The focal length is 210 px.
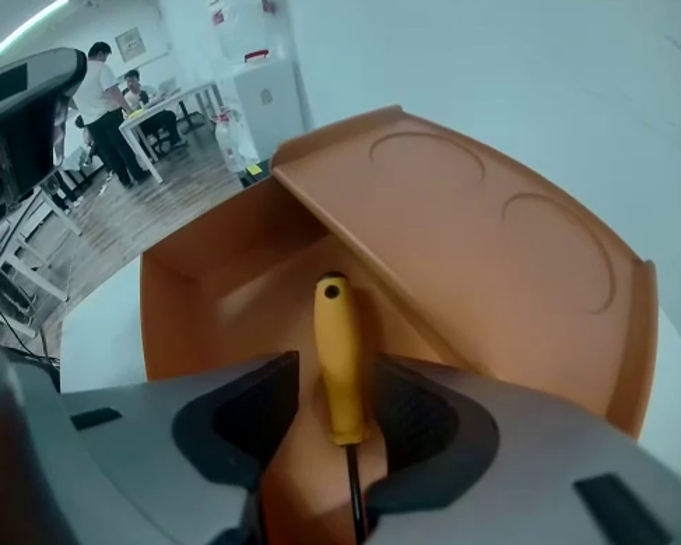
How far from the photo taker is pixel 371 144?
0.149m

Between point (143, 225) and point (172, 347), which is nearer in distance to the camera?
point (172, 347)

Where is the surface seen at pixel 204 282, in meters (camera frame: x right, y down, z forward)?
(-0.118, 0.011, 0.167)

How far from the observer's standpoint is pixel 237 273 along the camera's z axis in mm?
169

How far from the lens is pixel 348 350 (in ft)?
0.353

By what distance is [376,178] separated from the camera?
128 mm

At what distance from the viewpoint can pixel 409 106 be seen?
0.485m

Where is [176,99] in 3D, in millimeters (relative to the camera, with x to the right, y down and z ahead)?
(-1622, -1648, 1344)

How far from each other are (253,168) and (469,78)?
0.802m

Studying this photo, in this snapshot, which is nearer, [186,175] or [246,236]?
[246,236]

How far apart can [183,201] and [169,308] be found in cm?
205.2

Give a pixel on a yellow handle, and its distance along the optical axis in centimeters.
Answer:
(337, 365), 10.5 centimeters

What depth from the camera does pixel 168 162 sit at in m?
2.030

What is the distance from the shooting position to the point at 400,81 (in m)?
0.443

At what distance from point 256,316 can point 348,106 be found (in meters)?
0.814

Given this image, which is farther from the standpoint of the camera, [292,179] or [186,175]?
[186,175]

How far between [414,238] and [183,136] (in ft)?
13.074

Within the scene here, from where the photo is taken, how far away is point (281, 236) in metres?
0.184
